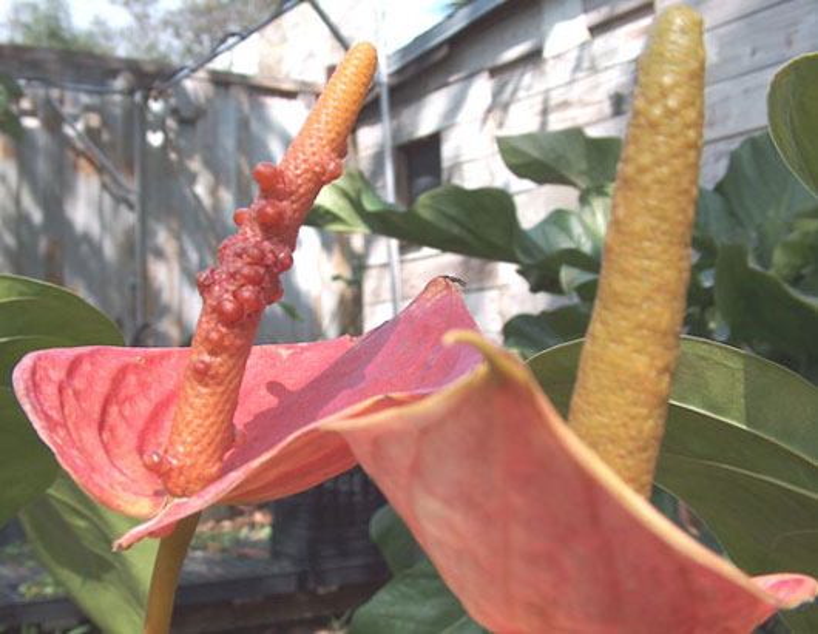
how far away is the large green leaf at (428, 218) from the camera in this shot 1.163 m
